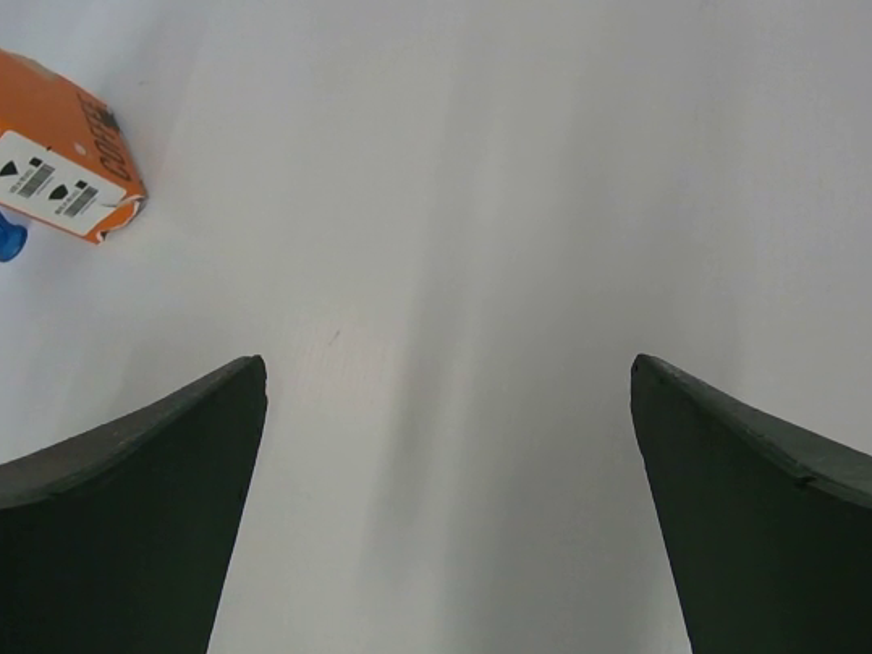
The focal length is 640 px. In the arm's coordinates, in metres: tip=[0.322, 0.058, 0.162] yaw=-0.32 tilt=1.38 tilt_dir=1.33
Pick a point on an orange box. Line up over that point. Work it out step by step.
Orange box: pixel (16, 136)
Spot straight below the gripper: (573, 483)
Error right in the image ≈ -0.290 m
Error up in the image ≈ 0.201 m
Image right, in the arm's axes = (cos(yaw), sin(yaw)) = (cos(-0.32), sin(-0.32)) = (0.949, -0.315)
Image up, in the arm's axes = (-sin(yaw), cos(yaw)) = (0.315, 0.949)
Move = error right × image right + error up × image up = -0.290 × (0.949, -0.315) + 0.201 × (0.315, 0.949) = (-0.212, 0.282) m
New position = tip + move = (0.322, 0.058) + (-0.212, 0.282) = (0.110, 0.340) m
Length of the move = √((-0.212)² + 0.282²) = 0.353 m
Lined up to begin with (within 0.02 m)? 0.353 ≥ 0.02, so no
